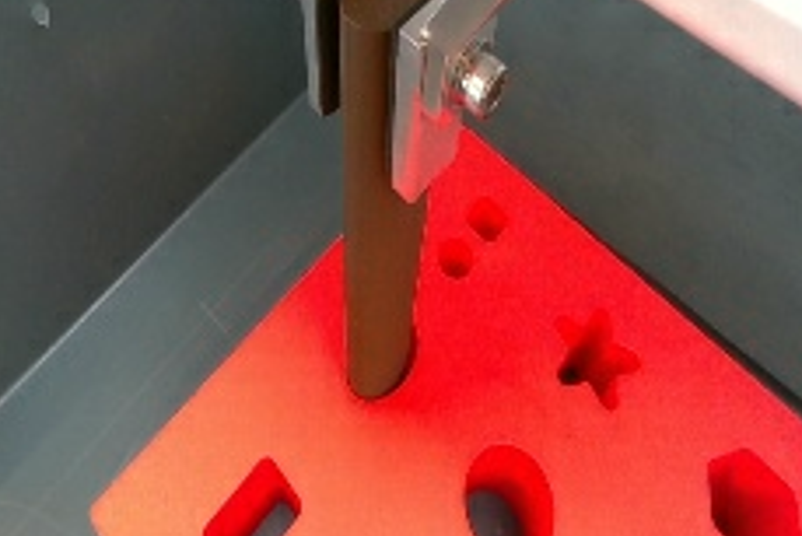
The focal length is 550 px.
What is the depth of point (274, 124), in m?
0.372
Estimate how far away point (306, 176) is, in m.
0.351
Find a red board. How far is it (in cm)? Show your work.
Pixel: (660, 495)
Edges: (187, 406), (779, 406)
Apparent size = 779 - 187 = 592 px
Physical size ~ 24.9 cm
Distance from the camera = focal length * physical size / apparent size = 550 * 24.9 / 592 = 23.1 cm
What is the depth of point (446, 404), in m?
0.230
